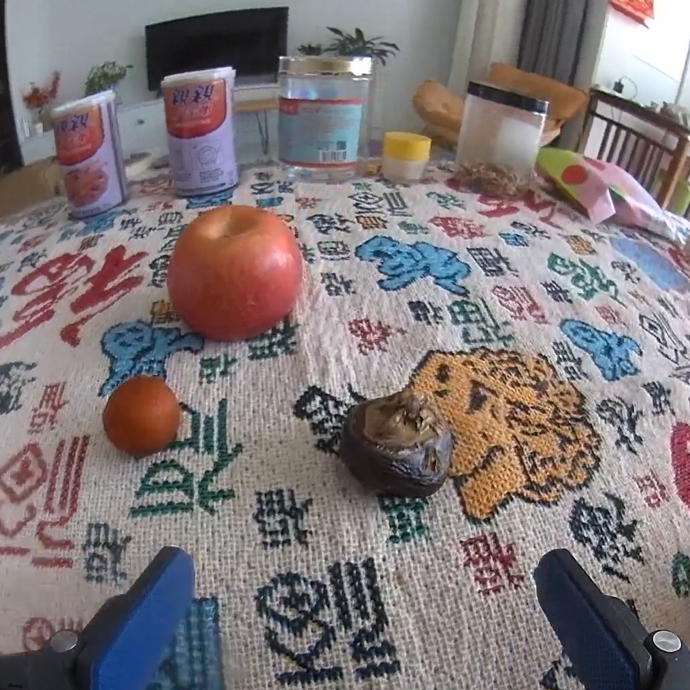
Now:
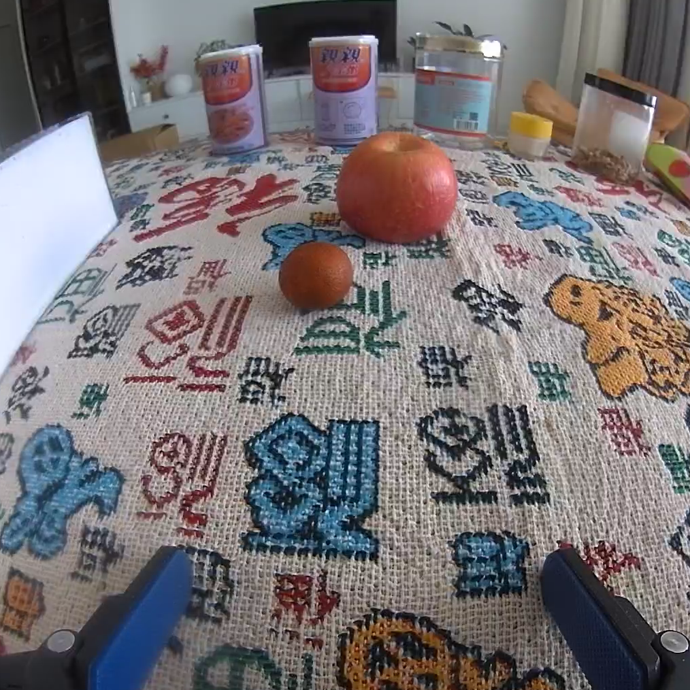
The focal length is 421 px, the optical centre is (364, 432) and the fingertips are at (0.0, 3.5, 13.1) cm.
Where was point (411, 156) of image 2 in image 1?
[239, 242]
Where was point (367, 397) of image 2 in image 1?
[203, 569]
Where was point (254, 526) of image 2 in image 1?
out of view
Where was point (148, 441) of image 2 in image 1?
[17, 626]
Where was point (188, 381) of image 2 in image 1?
[39, 554]
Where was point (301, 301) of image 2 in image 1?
[128, 451]
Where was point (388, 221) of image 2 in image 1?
[221, 321]
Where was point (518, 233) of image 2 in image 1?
[379, 297]
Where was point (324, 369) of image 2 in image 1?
[160, 535]
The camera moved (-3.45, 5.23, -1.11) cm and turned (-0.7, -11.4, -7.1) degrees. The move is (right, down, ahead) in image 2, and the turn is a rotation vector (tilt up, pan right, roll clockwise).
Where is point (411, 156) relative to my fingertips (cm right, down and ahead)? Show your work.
Same point in image 1: (239, 242)
Lens distortion: too large to triangulate
Depth ≈ 18.2 cm
Right of the camera ≈ 2.4 cm
Down from the camera ≈ -14.2 cm
Offset = (right, down, depth) − fingertips = (2.4, -14.2, 18.2) − (0.0, 3.5, 13.1) = (2.4, -17.7, 5.1) cm
Would closing now pinch that exact spot? no
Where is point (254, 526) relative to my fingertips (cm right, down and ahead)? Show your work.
Same point in image 1: out of view, so can't triangulate
Depth ≈ 12.2 cm
Right of the camera = (x − centre x) × depth / focal length = (254 − 364) × 12.2 / 421 = -3.2 cm
Down from the camera = (y − centre y) × depth / focal length = (526 − 432) × 12.2 / 421 = 2.7 cm
Offset = (right, down, depth) − fingertips = (-3.2, 2.7, 12.2) − (0.0, 3.5, 13.1) = (-3.2, -0.8, -0.9) cm
Would closing now pinch that exact spot? maybe
